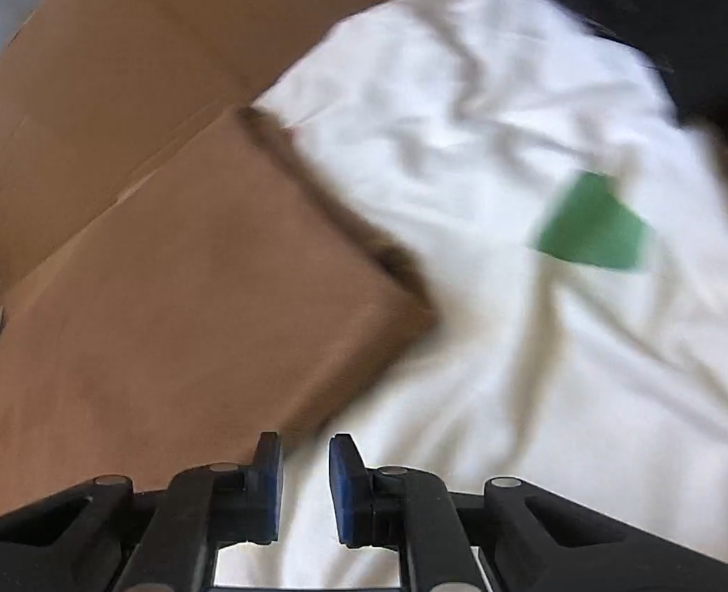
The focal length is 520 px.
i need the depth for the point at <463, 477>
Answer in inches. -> approximately 6.5 in
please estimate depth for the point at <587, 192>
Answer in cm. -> approximately 18.6 cm
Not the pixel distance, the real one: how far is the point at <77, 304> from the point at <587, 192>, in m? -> approximately 0.387 m
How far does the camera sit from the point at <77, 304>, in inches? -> approximately 15.4 in
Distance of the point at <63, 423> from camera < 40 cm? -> yep
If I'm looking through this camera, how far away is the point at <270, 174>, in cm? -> approximately 30.9 cm
